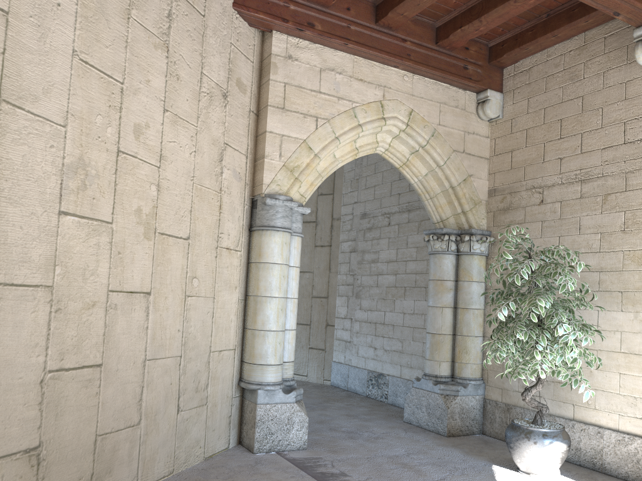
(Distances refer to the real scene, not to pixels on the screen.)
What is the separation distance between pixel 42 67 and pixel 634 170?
11.7 feet

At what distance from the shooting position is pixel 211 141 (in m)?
3.46

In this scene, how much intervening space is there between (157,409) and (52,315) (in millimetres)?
936

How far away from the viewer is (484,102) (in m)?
4.76

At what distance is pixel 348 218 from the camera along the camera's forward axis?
22.7 feet

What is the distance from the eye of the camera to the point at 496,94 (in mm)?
4775

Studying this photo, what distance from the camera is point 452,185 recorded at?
472cm

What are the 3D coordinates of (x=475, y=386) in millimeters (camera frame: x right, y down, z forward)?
(1300, 1008, 4672)

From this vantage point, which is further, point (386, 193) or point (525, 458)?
point (386, 193)

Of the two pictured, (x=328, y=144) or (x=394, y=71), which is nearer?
(x=328, y=144)

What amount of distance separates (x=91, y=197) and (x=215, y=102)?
1.27m

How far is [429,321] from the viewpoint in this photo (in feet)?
15.9

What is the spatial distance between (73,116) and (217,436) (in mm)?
2208

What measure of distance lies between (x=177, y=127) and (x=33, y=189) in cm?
107

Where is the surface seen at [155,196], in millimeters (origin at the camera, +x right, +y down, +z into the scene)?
(-879, -369, 2954)

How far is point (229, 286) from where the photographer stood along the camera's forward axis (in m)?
3.74

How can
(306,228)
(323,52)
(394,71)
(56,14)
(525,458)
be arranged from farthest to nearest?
(306,228)
(394,71)
(323,52)
(525,458)
(56,14)

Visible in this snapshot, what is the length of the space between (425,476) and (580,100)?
2932 millimetres

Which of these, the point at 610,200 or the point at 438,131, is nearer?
the point at 610,200

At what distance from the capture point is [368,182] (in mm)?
6604

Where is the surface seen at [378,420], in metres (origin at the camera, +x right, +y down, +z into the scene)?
(0.52, 1.39, 5.01)

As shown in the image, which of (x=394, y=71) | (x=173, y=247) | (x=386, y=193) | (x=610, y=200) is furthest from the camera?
(x=386, y=193)

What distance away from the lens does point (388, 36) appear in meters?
4.25
